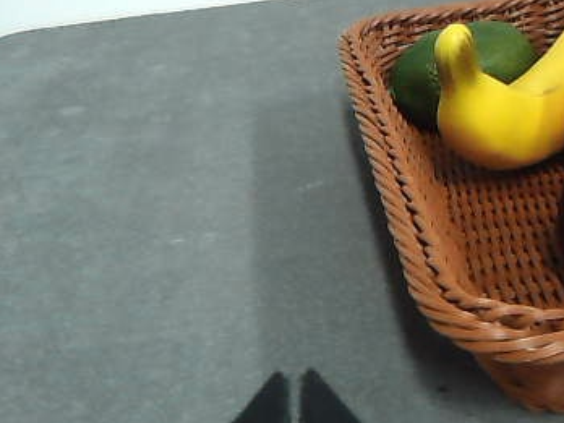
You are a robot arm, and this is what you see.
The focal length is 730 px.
closest to cam between the brown wicker basket at pixel (478, 274) and the yellow banana at pixel (545, 70)?
brown wicker basket
Tell me which of pixel (480, 405) and the green fruit at pixel (506, 51) sits nearer to the lens.
pixel (480, 405)
Would you say pixel (234, 232) is behind pixel (352, 342), depth-wise, from the camera's view? Reply YES or NO.
YES
Which is nearer to the camera, would you say: pixel (543, 323) or pixel (146, 81)?
pixel (543, 323)
How far away from the viewer does pixel (451, 20) sit? I need it in cm.
44.1
From where this photo was taken, how far away is pixel (193, 247)? I need it in cm.
37.1
